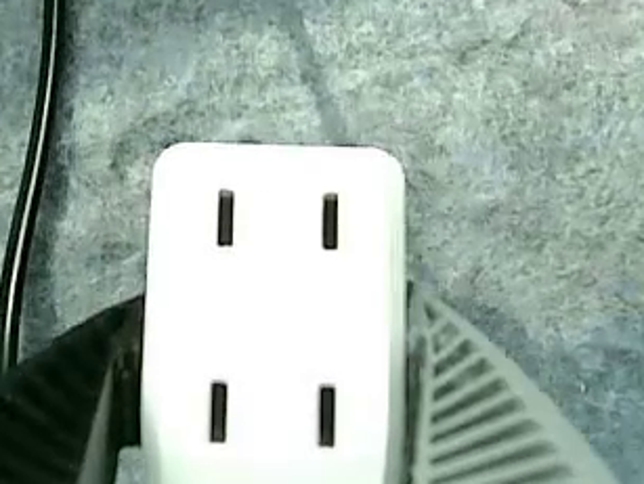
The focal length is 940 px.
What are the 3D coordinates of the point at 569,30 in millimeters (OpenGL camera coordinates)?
(50, 43, -196)

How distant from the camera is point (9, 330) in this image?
176 mm

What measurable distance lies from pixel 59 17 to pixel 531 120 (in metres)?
0.10

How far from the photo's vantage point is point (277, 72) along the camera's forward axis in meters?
0.19

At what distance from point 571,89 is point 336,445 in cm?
11.0

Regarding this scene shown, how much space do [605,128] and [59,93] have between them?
0.360 feet

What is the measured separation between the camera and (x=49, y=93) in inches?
7.05

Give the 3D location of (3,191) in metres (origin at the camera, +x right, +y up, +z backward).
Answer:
(-0.063, 0.010, -0.182)

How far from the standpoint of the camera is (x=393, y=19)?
192 mm

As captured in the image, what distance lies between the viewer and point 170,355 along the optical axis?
115 mm

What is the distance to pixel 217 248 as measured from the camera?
11.5 cm

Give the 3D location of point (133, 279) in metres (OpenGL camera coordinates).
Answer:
(-0.037, -0.008, -0.185)

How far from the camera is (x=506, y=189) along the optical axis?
0.20 metres

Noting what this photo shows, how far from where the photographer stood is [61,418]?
10.3cm

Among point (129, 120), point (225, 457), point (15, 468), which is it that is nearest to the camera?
point (15, 468)

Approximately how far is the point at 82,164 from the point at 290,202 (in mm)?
81

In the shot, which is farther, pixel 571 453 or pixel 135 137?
pixel 135 137

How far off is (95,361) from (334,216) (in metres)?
0.03

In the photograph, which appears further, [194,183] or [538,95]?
[538,95]

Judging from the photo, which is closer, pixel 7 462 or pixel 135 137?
pixel 7 462

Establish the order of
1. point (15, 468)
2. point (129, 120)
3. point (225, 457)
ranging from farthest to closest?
1. point (129, 120)
2. point (225, 457)
3. point (15, 468)

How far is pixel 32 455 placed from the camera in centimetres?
9.7

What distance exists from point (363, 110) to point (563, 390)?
0.227ft
